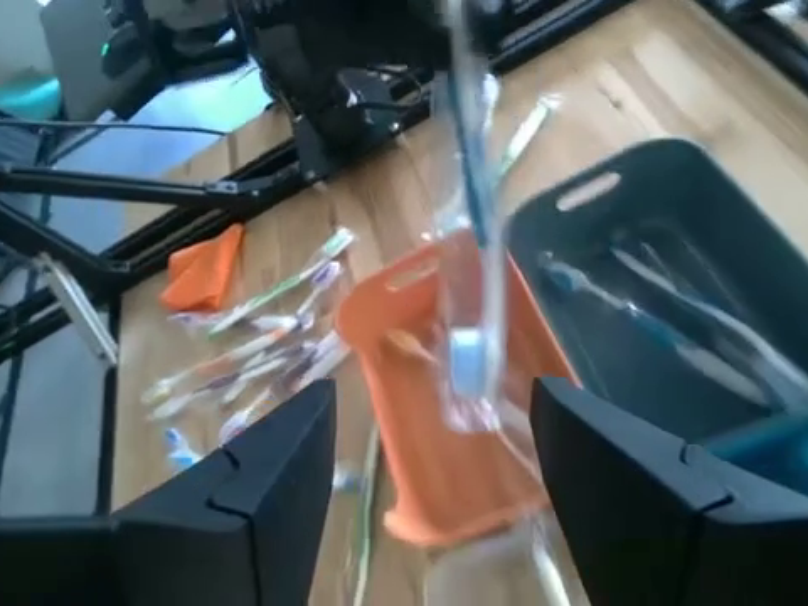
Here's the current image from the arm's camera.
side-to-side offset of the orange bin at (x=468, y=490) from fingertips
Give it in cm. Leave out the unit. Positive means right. 5
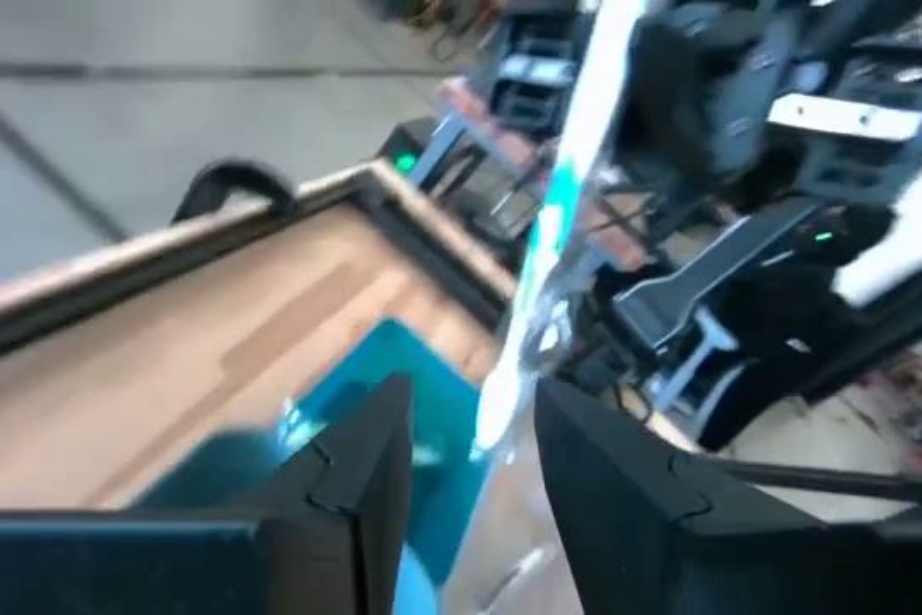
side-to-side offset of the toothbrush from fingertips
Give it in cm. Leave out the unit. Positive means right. 3
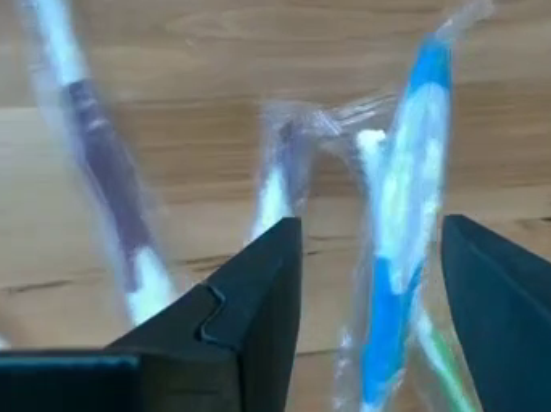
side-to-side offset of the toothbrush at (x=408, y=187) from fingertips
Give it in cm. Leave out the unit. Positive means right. 1
